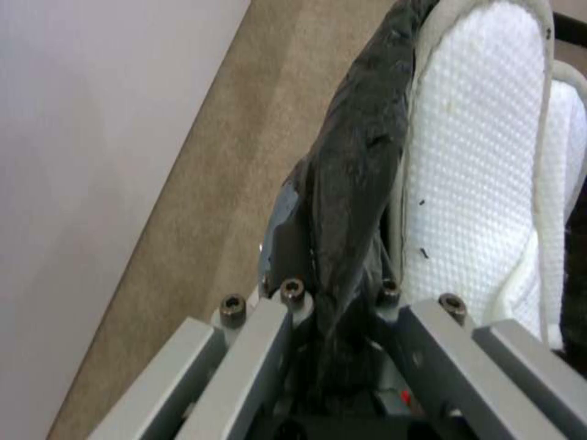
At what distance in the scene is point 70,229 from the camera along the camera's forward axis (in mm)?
340

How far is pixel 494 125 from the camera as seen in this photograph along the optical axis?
12.6 cm

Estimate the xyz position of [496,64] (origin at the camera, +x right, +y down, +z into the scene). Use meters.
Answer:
(0.079, -0.045, 0.116)

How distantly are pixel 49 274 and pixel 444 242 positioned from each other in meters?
0.389

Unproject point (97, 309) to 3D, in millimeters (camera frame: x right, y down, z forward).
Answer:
(-281, 99, 432)

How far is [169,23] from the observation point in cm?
43.9

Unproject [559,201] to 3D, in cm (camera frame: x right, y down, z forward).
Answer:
(13.3, -0.6, 14.9)

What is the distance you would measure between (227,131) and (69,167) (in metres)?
0.345

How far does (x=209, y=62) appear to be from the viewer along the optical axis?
2.035 ft

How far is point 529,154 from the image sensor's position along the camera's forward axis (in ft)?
0.452

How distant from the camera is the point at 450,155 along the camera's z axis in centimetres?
12.4

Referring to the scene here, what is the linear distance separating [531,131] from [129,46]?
15.86 inches

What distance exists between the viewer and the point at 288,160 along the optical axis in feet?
2.052

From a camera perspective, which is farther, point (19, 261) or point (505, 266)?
point (19, 261)

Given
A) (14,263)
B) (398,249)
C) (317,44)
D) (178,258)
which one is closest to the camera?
(398,249)

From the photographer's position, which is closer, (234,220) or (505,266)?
(505,266)

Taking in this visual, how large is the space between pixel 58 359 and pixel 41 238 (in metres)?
0.144

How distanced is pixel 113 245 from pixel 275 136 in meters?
0.347

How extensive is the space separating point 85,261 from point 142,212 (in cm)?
12.4

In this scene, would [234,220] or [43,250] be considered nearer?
[43,250]

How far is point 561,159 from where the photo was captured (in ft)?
0.468

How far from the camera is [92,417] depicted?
1.341 ft

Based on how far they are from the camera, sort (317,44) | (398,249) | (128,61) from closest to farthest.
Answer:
(398,249) < (128,61) < (317,44)
